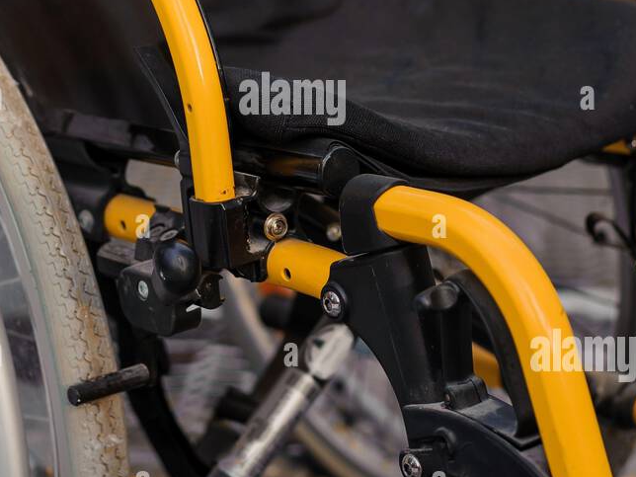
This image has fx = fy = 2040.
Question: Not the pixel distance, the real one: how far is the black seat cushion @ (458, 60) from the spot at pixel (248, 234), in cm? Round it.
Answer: 35 centimeters

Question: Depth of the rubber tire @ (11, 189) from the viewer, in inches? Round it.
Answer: 59 inches

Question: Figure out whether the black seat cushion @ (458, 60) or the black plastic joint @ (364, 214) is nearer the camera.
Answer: the black plastic joint

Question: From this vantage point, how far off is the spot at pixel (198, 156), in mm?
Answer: 1425 millimeters

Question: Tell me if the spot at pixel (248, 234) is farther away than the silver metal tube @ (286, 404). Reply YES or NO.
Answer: NO

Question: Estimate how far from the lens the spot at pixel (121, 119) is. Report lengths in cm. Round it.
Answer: 160 centimeters

